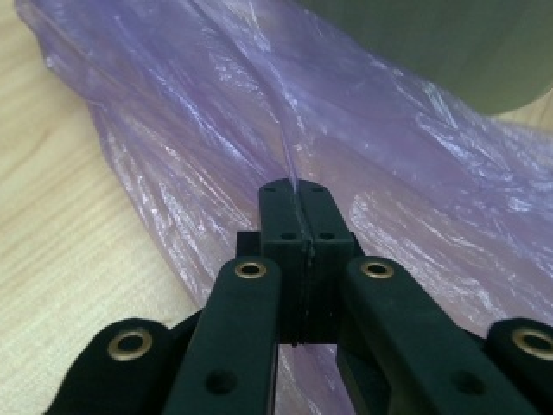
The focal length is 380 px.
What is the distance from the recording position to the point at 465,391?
0.163ft

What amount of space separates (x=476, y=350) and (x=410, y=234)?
0.240ft

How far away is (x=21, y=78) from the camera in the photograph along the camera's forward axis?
0.605ft

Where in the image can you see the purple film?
(258, 95)

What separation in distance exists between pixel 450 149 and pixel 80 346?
0.156 meters

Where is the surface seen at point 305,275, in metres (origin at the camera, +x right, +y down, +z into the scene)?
(0.006, 0.015, 0.085)

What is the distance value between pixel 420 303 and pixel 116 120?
0.144 metres

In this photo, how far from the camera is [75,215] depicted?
141 millimetres

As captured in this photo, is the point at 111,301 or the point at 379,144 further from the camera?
the point at 379,144

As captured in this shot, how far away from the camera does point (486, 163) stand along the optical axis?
15.4 centimetres

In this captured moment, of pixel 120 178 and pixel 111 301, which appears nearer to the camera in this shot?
pixel 111 301

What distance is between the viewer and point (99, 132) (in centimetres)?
16.3

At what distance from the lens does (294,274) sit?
8.4 centimetres

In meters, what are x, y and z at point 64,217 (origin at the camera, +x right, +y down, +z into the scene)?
(-0.082, 0.004, 0.140)

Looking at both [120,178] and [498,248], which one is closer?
[498,248]

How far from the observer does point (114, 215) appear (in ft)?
0.463

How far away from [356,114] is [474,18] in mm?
56

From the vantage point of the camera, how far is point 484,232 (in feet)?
0.414
